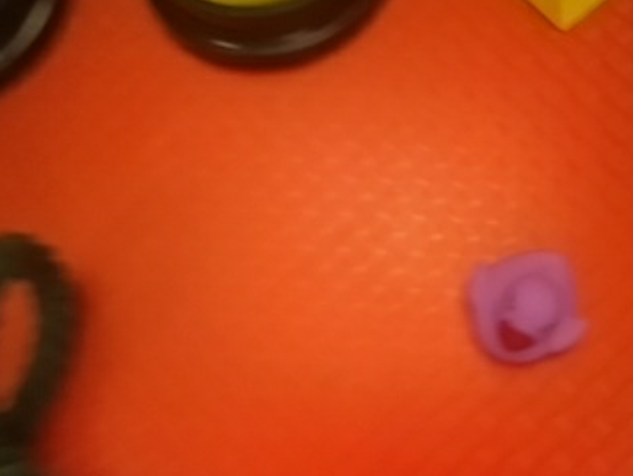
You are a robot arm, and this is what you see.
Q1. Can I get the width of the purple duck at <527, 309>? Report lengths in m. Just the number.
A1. 0.040

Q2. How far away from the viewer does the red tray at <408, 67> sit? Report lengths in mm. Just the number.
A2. 252

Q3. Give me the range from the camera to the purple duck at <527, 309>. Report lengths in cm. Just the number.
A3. 23.0

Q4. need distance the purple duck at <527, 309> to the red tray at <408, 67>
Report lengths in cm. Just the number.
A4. 10.3

